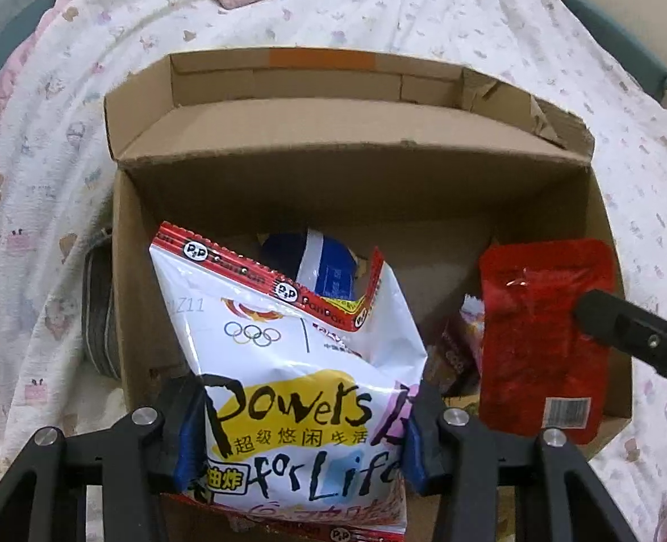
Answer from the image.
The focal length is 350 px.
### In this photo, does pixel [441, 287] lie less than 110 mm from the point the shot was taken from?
No.

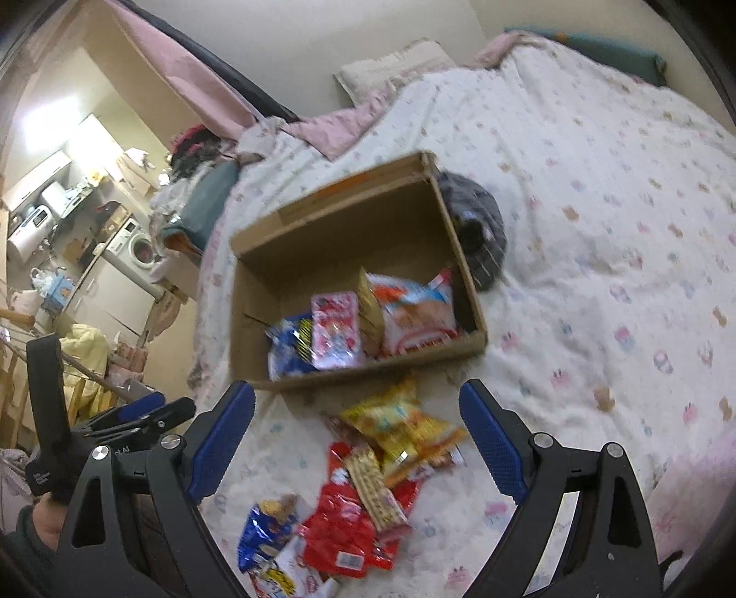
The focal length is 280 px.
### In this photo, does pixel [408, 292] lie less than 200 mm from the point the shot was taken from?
No.

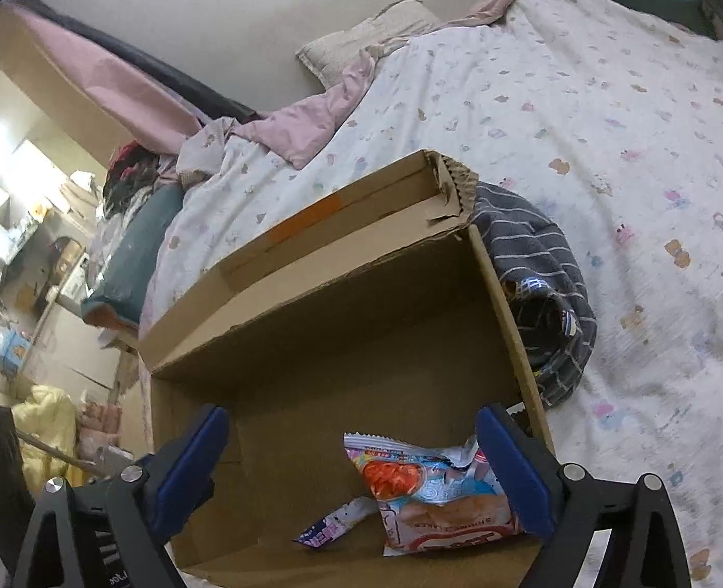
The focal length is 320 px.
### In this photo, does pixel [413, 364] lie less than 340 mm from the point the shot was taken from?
Yes.

